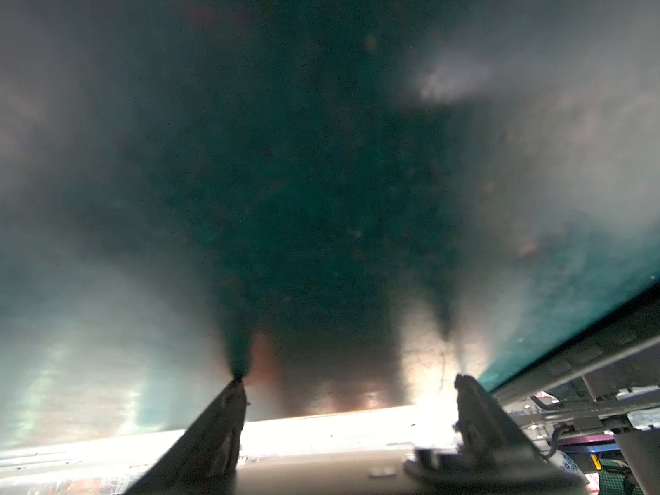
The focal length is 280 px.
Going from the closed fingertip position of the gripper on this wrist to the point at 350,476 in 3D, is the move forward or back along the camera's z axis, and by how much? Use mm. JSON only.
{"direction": "back", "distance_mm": 26}

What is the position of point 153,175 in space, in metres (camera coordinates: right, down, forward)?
(-0.021, -0.008, 0.035)

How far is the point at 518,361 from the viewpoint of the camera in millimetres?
102

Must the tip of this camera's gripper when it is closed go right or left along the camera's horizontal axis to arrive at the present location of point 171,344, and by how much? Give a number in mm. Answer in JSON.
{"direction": "left", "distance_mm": 43}

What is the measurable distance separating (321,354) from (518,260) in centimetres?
5.6

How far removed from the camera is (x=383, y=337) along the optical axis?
7.5 centimetres

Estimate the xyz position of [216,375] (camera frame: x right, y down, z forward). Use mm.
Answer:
(-35, 38, 91)

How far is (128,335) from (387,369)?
7.6 cm

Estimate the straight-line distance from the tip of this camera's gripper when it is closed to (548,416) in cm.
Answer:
17.3

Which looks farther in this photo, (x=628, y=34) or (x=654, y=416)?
(x=654, y=416)

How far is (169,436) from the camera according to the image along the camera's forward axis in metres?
0.171

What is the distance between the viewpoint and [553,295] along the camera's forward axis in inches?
2.48

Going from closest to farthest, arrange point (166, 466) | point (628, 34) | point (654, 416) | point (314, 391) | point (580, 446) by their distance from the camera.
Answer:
point (628, 34) → point (166, 466) → point (314, 391) → point (654, 416) → point (580, 446)

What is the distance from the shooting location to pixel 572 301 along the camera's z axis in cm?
6.6

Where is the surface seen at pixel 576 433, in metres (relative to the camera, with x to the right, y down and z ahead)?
(0.172, 0.121, 0.185)

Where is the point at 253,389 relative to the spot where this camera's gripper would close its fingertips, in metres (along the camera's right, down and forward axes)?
(-0.033, 0.001, 0.011)

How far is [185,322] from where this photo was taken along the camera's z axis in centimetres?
6.3

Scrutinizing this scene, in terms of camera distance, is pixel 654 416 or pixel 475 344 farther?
pixel 654 416

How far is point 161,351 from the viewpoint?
7.4 centimetres

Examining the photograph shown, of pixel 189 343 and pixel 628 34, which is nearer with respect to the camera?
pixel 628 34

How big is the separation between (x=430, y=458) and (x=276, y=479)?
4.4cm

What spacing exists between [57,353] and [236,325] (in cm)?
4.5

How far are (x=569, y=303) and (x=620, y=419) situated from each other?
0.680 feet

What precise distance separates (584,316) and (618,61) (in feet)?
0.235

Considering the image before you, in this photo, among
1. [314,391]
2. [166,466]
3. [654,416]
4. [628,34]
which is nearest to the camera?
[628,34]

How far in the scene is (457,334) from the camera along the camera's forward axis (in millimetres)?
77

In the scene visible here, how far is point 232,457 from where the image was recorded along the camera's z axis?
0.092m
